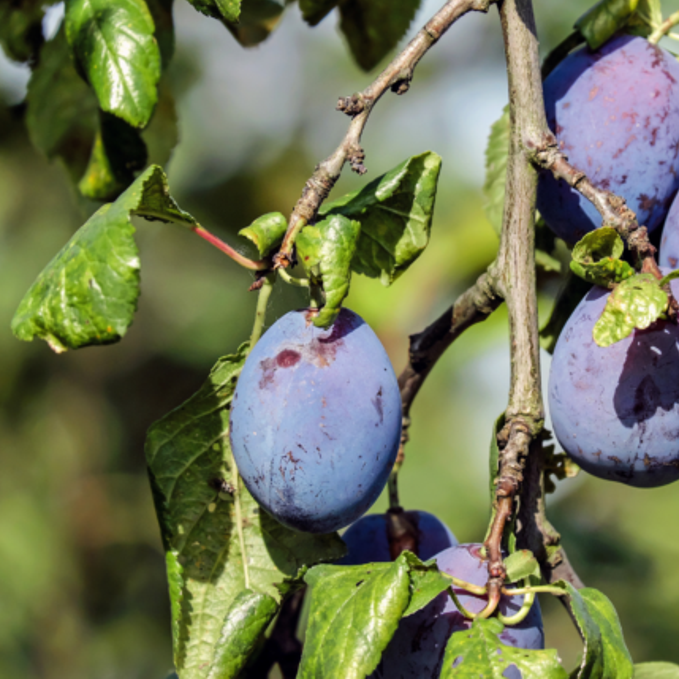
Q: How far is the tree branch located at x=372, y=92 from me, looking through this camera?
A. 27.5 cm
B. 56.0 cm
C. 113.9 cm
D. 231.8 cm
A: A
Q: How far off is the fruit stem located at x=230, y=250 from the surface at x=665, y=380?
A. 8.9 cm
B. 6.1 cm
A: A
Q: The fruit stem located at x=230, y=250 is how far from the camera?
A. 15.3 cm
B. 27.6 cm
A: B
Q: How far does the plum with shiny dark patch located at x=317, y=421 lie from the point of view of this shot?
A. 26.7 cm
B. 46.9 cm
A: A
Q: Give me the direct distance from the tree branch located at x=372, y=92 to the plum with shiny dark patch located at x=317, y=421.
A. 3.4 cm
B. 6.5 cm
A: B
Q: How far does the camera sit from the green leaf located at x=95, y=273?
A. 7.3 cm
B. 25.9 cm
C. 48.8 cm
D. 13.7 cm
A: B
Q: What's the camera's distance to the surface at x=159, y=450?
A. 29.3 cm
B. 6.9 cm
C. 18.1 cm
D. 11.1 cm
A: A
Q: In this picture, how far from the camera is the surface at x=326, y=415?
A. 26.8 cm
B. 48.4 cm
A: A
